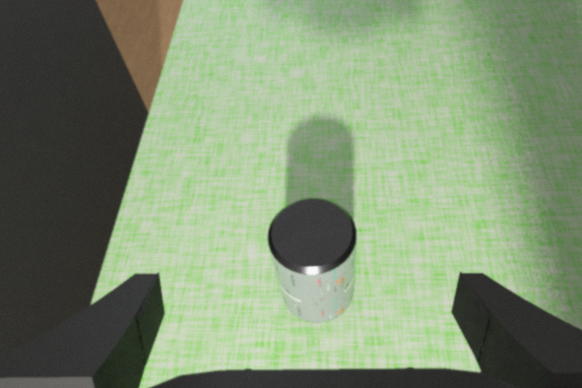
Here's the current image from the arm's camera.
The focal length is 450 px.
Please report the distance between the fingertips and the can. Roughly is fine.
197 mm

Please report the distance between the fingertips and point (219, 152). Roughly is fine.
447 mm

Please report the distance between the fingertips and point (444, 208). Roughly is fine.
381 mm

